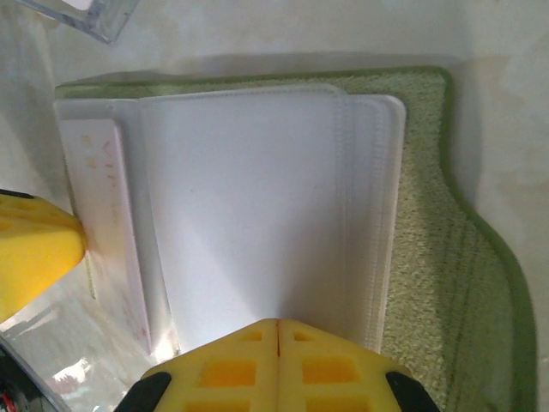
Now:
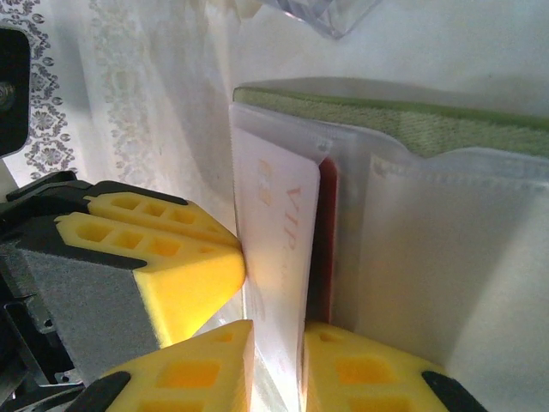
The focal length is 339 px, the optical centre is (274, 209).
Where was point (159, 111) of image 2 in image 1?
out of view
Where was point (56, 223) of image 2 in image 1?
out of view
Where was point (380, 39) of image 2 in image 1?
[132, 44]
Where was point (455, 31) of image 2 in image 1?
[162, 38]
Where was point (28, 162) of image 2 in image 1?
out of view
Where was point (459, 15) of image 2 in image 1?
[161, 30]
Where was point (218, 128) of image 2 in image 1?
[43, 121]
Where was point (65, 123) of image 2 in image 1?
out of view
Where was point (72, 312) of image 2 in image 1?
out of view
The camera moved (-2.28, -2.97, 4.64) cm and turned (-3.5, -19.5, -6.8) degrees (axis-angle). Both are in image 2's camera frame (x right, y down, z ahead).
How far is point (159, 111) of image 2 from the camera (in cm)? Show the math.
In image 1: out of view, so can't triangulate
Depth ≈ 21.2 cm
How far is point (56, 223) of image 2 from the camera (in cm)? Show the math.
In image 1: out of view, so can't triangulate
Depth ≈ 11.2 cm
